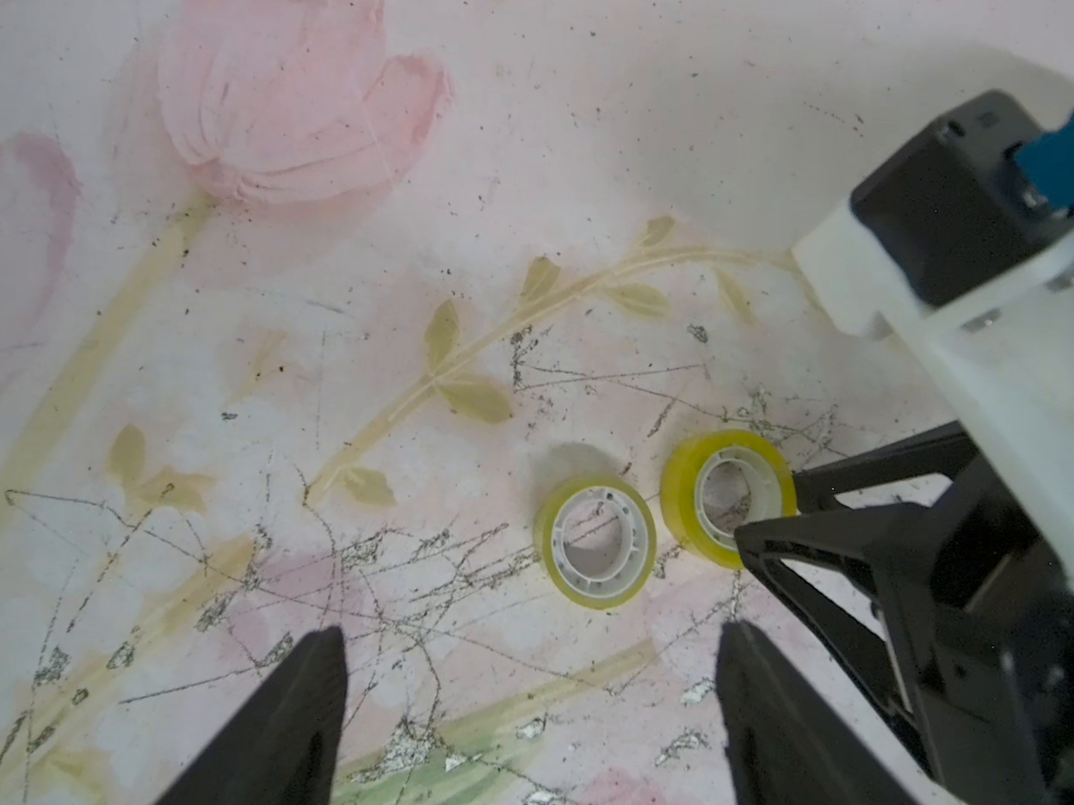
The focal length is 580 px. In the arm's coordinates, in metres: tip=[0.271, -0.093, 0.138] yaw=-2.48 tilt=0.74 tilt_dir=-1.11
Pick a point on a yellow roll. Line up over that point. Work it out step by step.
Yellow roll: at (590, 495)
Spot straight below the gripper: (472, 570)
Offset right in the image ≈ 0.040 m
Offset up in the image ≈ 0.024 m
Image right, in the arm's axes = (cos(yaw), sin(yaw)) = (cos(-2.48), sin(-2.48)) = (-0.789, -0.614)
Image up, in the arm's axes = (-sin(yaw), cos(yaw)) = (0.614, -0.789)
Move = offset right × image right + offset up × image up = 0.040 × (-0.789, -0.614) + 0.024 × (0.614, -0.789) = (-0.017, -0.043) m
Target = tip + move = (0.271, -0.093) + (-0.017, -0.043) = (0.254, -0.136) m
Distance to move = √((-0.017)² + (-0.043)²) = 0.046 m
Lined up already (within 0.02 m)? 0.046 ≥ 0.02, so no
